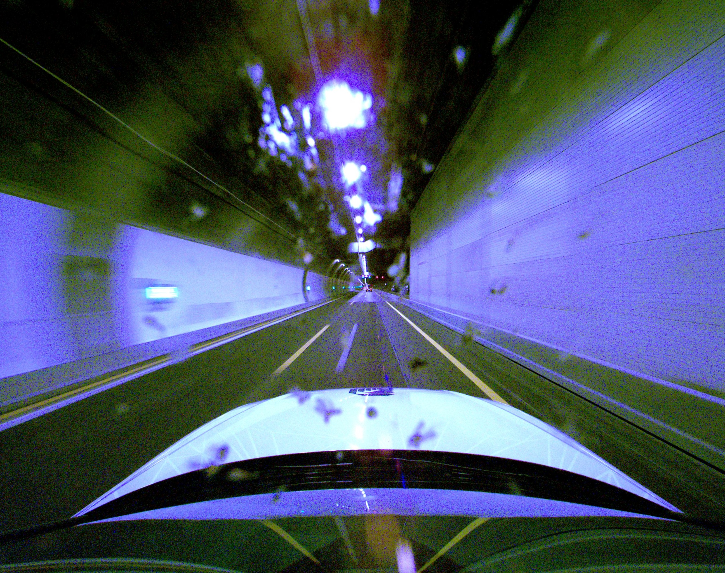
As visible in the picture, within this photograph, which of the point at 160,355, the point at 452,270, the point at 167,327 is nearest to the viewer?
the point at 160,355

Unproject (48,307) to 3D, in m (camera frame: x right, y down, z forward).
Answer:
(-6.13, 0.43, 5.21)

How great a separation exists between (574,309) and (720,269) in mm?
2116

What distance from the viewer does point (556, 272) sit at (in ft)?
17.6

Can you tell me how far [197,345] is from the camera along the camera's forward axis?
7.23m

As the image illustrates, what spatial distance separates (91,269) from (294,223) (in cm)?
1090

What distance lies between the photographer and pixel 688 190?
10.3 ft

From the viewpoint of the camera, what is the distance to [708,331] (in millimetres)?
2949

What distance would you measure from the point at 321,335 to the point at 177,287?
487 centimetres

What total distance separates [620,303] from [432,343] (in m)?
3.96

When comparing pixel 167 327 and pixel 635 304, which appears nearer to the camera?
pixel 635 304

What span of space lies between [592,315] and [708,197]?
82.8 inches

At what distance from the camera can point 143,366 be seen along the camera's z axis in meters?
5.42

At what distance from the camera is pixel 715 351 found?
2.89 m

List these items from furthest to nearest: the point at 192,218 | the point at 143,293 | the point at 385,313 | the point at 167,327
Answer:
the point at 385,313, the point at 192,218, the point at 167,327, the point at 143,293

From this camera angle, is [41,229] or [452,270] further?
[452,270]

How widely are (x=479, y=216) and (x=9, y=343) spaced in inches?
445

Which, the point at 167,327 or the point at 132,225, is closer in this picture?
the point at 132,225

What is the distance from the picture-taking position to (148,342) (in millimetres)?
7197

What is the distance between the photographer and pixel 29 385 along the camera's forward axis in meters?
4.12

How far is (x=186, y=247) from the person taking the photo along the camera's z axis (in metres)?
8.93

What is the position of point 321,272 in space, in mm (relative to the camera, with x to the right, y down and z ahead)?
(-5709, -1540, 33859)

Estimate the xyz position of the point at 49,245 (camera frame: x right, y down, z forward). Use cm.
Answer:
(-612, -74, 521)
